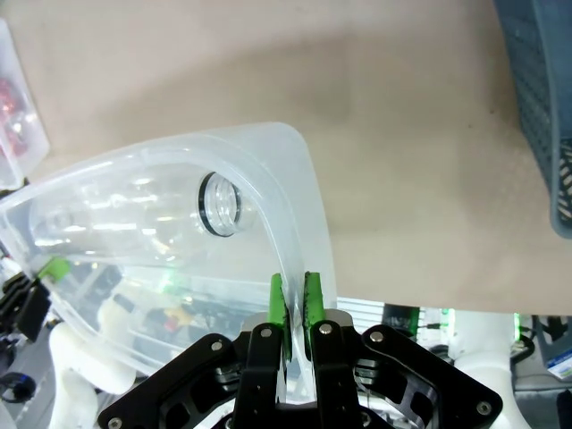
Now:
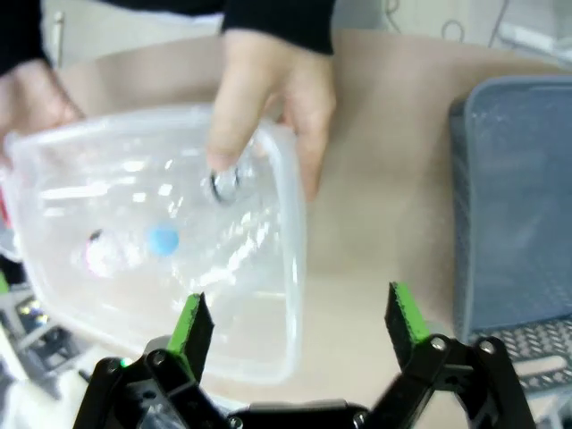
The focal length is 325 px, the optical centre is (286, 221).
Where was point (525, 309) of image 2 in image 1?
out of view
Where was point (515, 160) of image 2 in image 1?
out of view
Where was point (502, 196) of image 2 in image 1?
out of view
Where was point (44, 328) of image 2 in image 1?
[93, 273]
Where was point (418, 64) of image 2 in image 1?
out of view
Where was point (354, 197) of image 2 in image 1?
out of view
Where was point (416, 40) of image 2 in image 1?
out of view
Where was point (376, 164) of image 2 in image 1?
out of view
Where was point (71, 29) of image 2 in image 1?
out of view
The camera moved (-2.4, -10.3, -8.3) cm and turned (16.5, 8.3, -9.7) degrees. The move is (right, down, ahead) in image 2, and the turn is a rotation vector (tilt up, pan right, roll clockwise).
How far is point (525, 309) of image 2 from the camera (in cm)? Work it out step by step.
Match in image 1: out of view, so can't triangulate
Depth ≈ 31.7 cm
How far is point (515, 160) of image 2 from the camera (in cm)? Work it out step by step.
Match in image 1: out of view, so can't triangulate
Depth ≈ 27.2 cm
